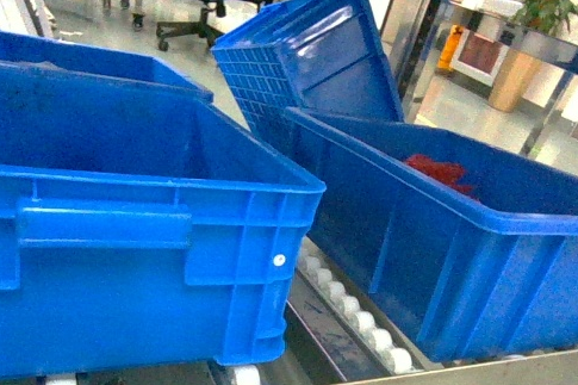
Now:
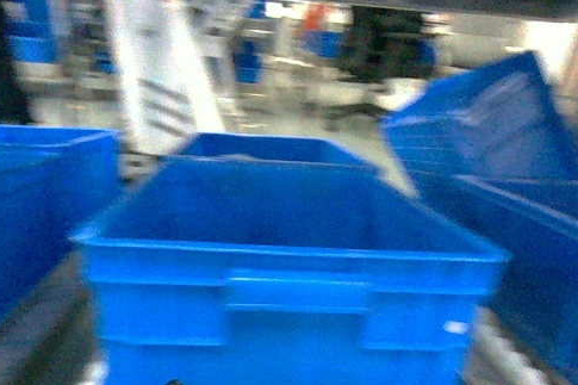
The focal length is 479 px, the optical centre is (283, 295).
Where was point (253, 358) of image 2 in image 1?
[62, 301]
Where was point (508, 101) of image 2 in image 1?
[334, 34]
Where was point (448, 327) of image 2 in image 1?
[276, 260]
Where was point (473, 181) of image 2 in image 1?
[300, 113]
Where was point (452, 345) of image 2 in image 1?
[281, 277]
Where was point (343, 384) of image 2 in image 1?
[169, 323]
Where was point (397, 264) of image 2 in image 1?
[220, 194]
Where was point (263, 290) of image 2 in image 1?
[67, 223]
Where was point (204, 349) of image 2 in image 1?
out of view
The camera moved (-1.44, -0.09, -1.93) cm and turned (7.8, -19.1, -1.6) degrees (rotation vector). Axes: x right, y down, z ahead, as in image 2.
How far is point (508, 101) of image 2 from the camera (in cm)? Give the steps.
Match in image 1: (334, 34)
Lens distortion: small
Without the rotation = (334, 34) rotated by (-7.8, 19.1, 1.6) degrees = (506, 97)
Parallax in y = 97 - 101 = -4 px, too small to triangulate
Estimated depth ~ 84.1 cm
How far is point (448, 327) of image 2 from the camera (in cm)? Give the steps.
Match in image 1: (276, 260)
Lens distortion: small
Without the rotation = (276, 260) rotated by (-7.8, 19.1, 1.6) degrees = (441, 328)
Parallax in x = 441 - 448 = -7 px, too small to triangulate
Estimated depth ~ 38.1 cm
